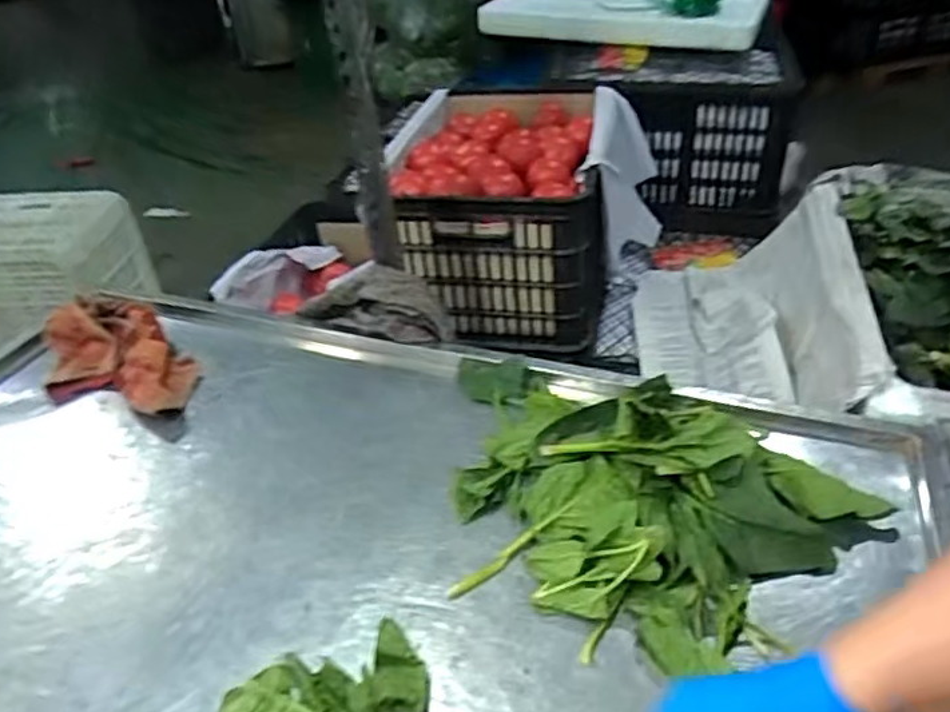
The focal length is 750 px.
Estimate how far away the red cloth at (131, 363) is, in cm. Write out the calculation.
Endpoints: (48, 376), (200, 375)
Actual size ≈ 18.0 cm
Apparent size = sqrt((200 - 48)^2 + (376 - 375)^2) = 152 px
Distance = focal length * actual size / apparent size = 750 * 18.0 / 152 = 88.8 cm
